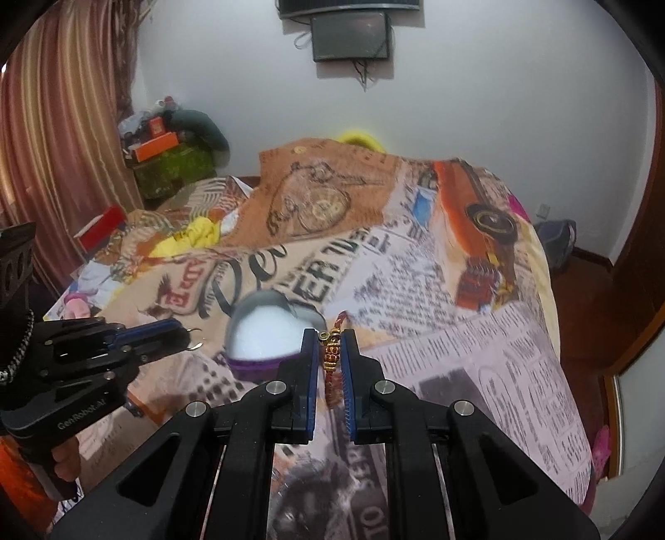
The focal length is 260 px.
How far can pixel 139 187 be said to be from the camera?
1.391 meters

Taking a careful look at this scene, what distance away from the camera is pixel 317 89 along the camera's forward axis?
114.6cm

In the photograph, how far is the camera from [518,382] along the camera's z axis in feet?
0.608

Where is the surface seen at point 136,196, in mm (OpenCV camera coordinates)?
(-1338, -559, 1419)

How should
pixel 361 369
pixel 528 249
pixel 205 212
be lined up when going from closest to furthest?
pixel 361 369
pixel 528 249
pixel 205 212

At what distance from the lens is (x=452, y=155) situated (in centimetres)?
117.4

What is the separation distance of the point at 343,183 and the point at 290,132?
1.010 meters

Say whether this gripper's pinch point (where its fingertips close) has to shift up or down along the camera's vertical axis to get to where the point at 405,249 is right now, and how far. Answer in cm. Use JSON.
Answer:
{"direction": "up", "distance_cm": 7.7}

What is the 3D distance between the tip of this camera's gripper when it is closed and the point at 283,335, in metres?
0.125

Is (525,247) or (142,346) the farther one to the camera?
(525,247)

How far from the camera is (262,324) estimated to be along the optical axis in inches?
10.05

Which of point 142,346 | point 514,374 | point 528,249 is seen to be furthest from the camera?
point 528,249

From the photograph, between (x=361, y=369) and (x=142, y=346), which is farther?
(x=142, y=346)

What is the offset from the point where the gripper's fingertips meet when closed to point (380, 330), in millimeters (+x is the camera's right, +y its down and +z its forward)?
(60, 24, 138)

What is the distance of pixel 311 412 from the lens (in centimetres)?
7.0

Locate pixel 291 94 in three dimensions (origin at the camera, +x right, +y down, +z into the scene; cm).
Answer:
(-18.3, -102.7, 119.8)

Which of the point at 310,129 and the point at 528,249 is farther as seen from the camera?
the point at 310,129

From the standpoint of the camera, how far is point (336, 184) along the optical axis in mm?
618

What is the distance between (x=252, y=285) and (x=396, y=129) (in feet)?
4.119

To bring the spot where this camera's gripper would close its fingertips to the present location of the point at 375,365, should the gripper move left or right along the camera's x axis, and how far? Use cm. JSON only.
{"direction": "right", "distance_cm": 1.8}

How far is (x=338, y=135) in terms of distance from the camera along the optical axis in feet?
4.303

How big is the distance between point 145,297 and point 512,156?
1.653 m

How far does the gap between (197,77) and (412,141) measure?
146.9 centimetres

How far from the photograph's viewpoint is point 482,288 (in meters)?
0.298

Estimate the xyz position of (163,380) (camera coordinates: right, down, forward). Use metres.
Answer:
(-0.170, 0.113, 0.218)

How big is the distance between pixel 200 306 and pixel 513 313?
1.377ft

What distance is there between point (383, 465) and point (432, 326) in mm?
162
